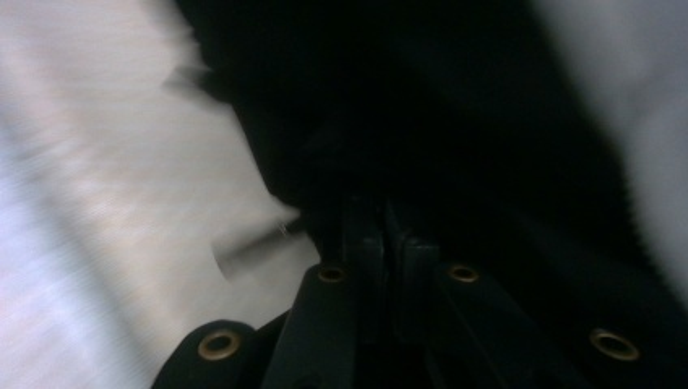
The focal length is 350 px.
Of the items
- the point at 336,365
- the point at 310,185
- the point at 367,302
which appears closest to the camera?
the point at 336,365

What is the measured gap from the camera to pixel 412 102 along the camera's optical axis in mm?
119

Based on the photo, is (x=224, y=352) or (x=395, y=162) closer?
(x=224, y=352)

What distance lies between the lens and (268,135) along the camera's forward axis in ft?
0.370

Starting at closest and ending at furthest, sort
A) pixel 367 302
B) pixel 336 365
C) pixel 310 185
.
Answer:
pixel 336 365 < pixel 367 302 < pixel 310 185

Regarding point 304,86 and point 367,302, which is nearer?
point 367,302

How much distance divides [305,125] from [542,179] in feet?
0.286

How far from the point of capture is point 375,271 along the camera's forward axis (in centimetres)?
8.1

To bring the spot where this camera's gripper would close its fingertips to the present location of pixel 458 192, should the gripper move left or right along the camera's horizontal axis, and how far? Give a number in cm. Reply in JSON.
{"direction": "right", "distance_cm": 3.0}

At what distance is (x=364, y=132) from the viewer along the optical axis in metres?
0.120

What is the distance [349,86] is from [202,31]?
0.048 m

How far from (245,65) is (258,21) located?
1.4cm

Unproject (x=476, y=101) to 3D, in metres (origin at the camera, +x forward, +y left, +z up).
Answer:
(0.118, -0.045, 0.032)

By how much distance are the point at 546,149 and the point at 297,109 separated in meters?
0.090

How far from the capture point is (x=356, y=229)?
8.7cm

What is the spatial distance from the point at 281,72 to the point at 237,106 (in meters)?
0.018

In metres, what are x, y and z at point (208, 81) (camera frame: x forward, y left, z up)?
(0.102, 0.039, 0.033)

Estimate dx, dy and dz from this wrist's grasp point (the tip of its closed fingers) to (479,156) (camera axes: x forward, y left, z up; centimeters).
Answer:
(1.2, -3.9, 2.2)

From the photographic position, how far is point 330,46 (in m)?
0.117

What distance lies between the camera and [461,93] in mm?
117

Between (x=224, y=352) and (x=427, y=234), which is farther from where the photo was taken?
(x=427, y=234)

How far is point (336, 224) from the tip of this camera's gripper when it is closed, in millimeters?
11

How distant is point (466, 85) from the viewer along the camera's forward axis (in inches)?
4.61

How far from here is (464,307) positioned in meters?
0.062

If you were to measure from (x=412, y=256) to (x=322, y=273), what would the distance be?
20 millimetres

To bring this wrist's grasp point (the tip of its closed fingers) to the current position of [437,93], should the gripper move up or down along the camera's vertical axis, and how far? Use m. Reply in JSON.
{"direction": "up", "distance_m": 0.042}

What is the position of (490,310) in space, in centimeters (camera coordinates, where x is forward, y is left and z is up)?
(6.1, -2.6, -2.0)
